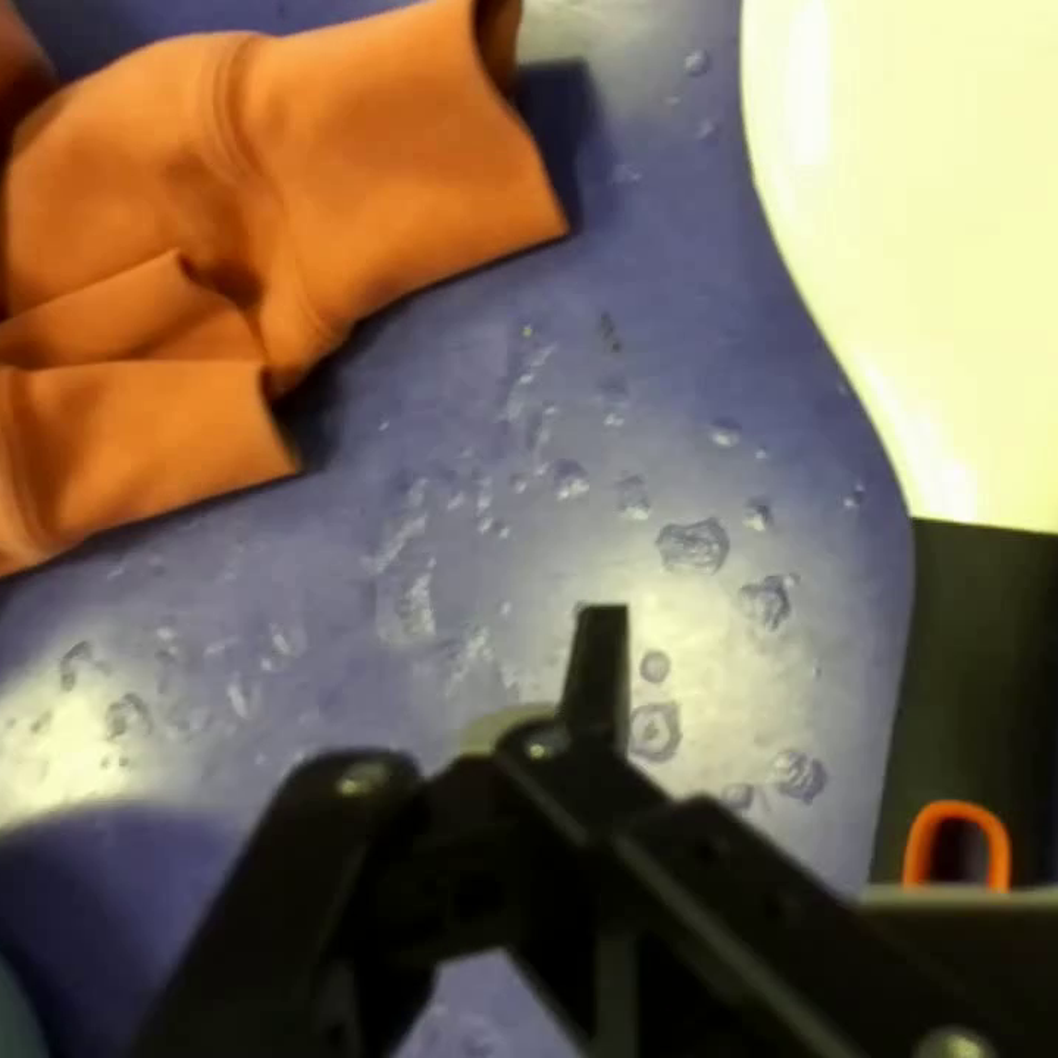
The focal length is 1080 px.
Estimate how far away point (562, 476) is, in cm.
29.1
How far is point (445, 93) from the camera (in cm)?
26.7
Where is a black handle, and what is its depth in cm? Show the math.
Position in the image: (995, 575)
Edge pixels: (900, 700), (1056, 718)
Size in pixels = √((1056 − 900)² + (718 − 700)²) = 157 px
True size ≈ 3.3 cm
Depth = focal length × true size ÷ size in pixels = 1080 × 3.3 ÷ 157 = 22.7 cm
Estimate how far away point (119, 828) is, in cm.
32.2
